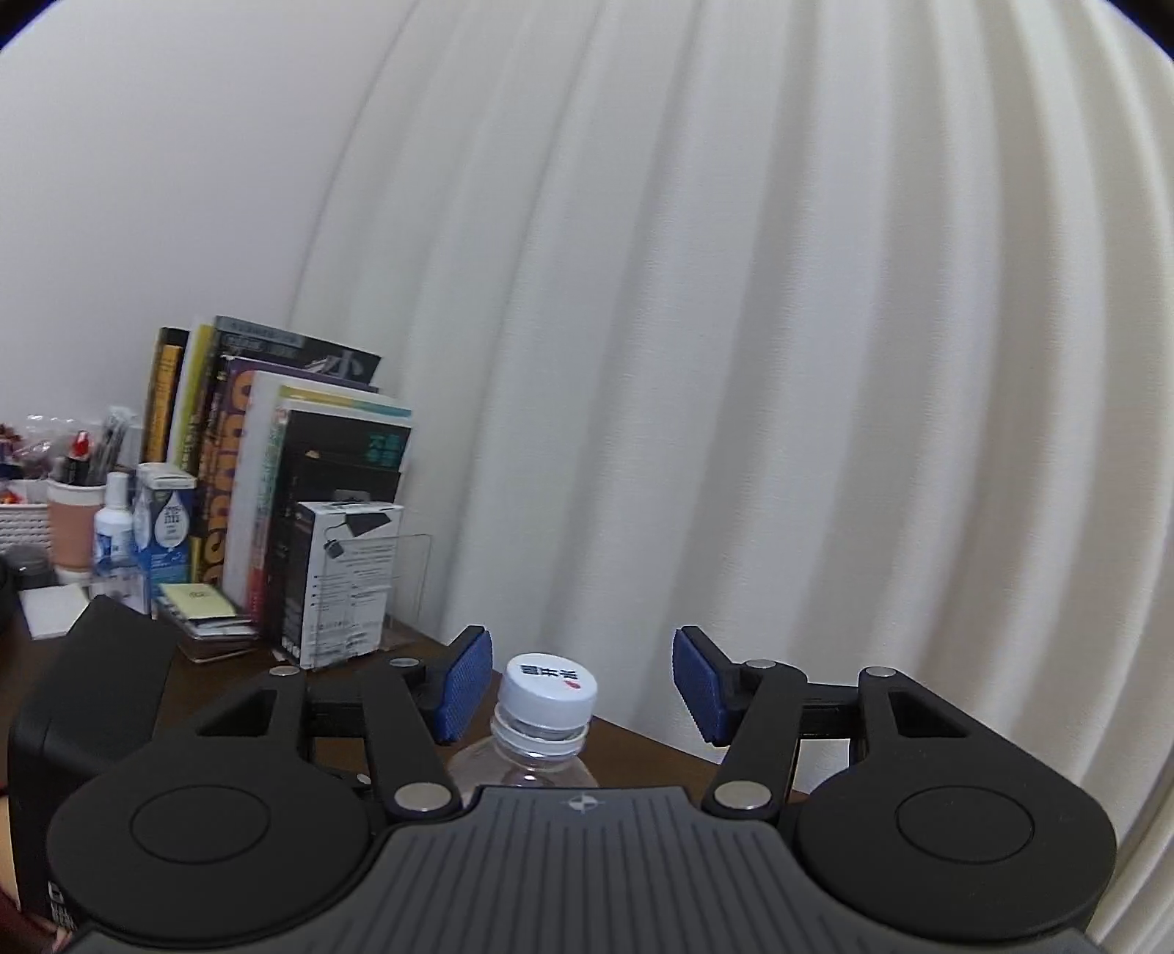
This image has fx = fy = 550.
> To hide the small box near (344, 544), which half of the photo should you cover, the left or right?
A) right
B) left
B) left
> Suppose a life-size photo of the small box near (344, 544) is scaled to the real-world size of the cap near (544, 690). Does it get reduced?
A) yes
B) no
A) yes
> Would the small box near (344, 544) be right of centre in a horizontally flipped copy of this image?
A) yes
B) no
A) yes
> Suppose a life-size photo of the small box near (344, 544) is scaled to the real-world size of the cap near (544, 690). Does it get enlarged?
A) no
B) yes
A) no
